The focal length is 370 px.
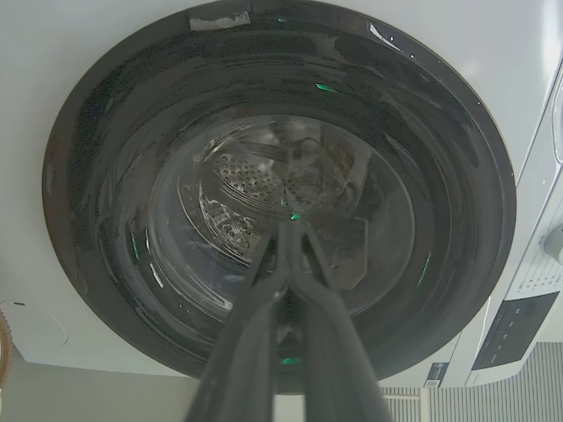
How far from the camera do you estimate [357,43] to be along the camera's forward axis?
0.289m

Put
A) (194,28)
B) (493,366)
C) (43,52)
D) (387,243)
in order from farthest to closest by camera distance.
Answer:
1. (493,366)
2. (387,243)
3. (43,52)
4. (194,28)

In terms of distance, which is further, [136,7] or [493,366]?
[493,366]

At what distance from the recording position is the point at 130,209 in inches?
16.26

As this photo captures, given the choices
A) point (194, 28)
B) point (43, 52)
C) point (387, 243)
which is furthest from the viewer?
point (387, 243)

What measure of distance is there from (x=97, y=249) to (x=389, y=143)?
0.344 meters

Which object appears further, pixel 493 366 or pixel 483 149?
pixel 493 366

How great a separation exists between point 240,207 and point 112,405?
75.3 centimetres

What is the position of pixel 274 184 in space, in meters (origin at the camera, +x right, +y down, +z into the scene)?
(-0.008, -0.033, 0.448)

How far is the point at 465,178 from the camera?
0.343 m

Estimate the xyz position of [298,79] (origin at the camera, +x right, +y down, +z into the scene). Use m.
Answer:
(0.015, -0.115, 0.318)

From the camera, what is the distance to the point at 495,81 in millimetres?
314

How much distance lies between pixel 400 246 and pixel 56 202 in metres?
0.381

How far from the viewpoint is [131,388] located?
975 mm

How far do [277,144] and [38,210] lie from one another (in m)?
0.302

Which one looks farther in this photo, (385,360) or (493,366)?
(493,366)

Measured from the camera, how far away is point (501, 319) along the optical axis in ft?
1.620

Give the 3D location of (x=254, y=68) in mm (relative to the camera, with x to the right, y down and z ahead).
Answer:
(-23, -122, 312)

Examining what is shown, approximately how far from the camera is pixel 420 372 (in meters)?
0.567

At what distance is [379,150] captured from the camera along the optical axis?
14.23 inches

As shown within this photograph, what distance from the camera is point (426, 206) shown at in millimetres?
380

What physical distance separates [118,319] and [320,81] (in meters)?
0.384

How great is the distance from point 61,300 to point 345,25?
0.529 m
